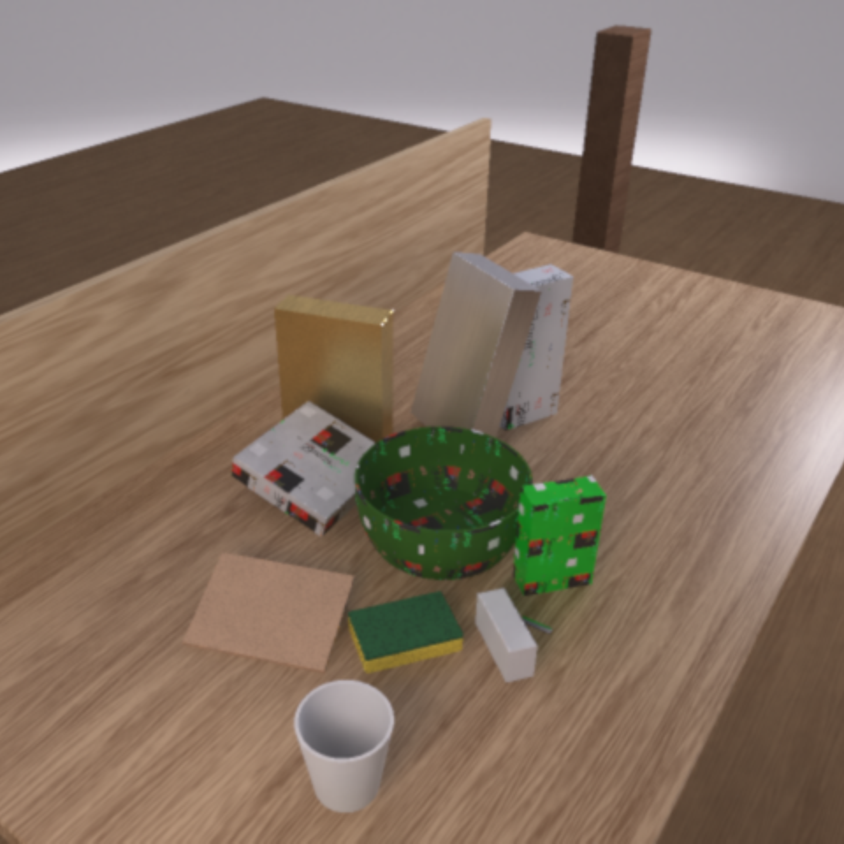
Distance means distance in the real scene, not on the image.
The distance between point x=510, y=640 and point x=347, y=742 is 19.0 centimetres.
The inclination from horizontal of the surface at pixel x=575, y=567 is 90 degrees.
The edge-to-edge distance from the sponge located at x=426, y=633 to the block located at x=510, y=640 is 2.7 centimetres.
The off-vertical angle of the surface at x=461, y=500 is 88 degrees.
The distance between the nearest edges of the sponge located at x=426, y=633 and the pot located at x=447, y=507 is 3.1 centimetres.
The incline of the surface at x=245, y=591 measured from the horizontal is 15 degrees.
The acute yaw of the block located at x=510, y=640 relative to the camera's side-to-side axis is 72 degrees.
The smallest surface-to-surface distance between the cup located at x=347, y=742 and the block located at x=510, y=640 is 15.6 centimetres.
